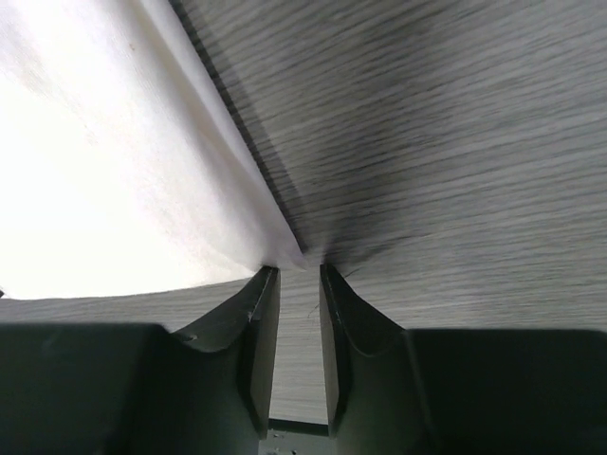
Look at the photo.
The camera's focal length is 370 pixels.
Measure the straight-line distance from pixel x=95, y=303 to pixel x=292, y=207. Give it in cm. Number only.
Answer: 17.6
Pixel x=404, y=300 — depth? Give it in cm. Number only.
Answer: 15.0
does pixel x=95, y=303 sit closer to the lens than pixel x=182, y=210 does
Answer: no
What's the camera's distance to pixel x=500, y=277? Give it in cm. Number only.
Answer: 12.8
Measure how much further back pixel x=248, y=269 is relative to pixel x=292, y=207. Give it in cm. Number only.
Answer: 2.1
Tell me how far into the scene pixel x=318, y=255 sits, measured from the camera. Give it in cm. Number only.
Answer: 14.8
